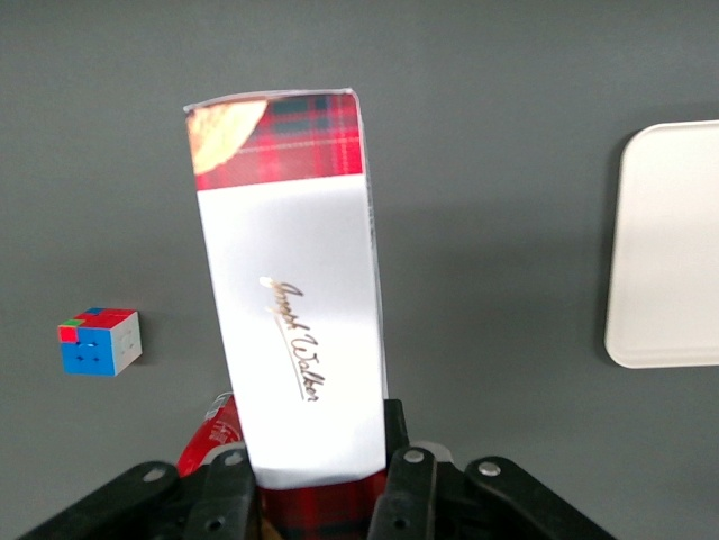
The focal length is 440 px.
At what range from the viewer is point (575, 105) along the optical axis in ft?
1.392

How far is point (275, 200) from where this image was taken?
0.282 feet

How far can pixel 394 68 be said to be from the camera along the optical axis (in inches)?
16.43

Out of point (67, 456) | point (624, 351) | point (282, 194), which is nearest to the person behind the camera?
point (282, 194)

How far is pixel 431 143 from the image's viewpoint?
435 millimetres

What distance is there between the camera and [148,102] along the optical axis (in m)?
0.428

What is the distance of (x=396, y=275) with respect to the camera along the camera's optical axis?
1.544 feet

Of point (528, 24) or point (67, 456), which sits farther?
point (67, 456)

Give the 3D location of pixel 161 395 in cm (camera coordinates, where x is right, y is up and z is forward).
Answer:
(-23.8, -14.1, 51.2)

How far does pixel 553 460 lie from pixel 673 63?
446 mm

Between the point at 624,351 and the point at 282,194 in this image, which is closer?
the point at 282,194

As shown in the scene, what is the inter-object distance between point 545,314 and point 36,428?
2.021 feet

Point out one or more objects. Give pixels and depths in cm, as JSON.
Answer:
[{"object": "small coloured cube", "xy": [101, 343], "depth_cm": 44.1}, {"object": "tray", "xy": [670, 254], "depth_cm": 46.0}, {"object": "red cookie box", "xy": [289, 305], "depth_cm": 9.2}]

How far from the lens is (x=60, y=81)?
0.424m

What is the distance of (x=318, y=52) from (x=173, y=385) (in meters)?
0.397

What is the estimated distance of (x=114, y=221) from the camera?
45.9 centimetres

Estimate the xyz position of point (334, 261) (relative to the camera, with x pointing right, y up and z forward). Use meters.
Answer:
(-0.006, 0.003, 0.090)

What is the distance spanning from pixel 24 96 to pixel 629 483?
2.620 ft
